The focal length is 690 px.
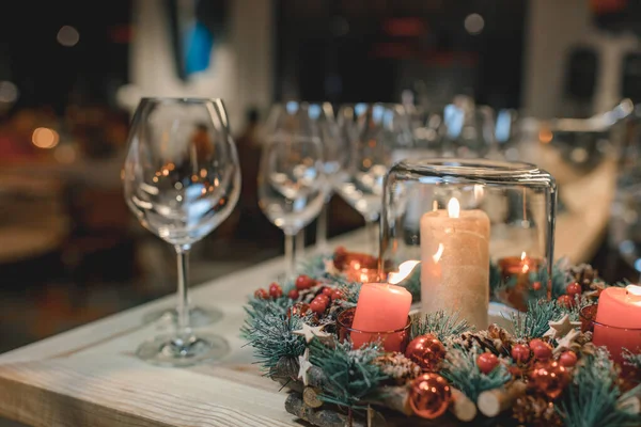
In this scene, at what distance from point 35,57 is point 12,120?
4.46 ft

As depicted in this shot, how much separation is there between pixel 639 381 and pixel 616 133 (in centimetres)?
184

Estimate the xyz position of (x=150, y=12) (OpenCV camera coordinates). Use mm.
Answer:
(-1475, -1743, 5988)

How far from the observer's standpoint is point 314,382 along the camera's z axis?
0.48 metres

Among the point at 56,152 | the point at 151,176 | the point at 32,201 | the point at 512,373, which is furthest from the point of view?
the point at 56,152

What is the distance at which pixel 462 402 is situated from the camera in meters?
0.44

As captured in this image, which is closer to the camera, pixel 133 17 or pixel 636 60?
pixel 636 60

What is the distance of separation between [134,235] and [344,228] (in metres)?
1.29

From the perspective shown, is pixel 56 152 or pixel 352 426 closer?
pixel 352 426

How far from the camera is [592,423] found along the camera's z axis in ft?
1.36

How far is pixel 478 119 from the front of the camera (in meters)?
1.29

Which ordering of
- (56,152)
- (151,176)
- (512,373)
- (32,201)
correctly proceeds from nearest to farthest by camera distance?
(512,373) → (151,176) → (32,201) → (56,152)

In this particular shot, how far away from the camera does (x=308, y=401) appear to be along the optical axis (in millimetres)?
496

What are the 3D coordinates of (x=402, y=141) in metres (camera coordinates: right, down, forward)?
(0.12, -0.11, 1.05)

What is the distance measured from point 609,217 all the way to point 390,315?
1.49 meters

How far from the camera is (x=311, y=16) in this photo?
6152 millimetres

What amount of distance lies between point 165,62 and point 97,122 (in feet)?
6.17

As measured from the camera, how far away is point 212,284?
95 cm

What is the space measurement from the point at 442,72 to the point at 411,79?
0.30m

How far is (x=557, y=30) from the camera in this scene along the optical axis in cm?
506

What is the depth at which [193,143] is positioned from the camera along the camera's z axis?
0.69 metres

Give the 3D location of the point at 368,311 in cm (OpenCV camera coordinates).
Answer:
(3, 7, 51)

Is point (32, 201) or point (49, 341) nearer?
point (49, 341)
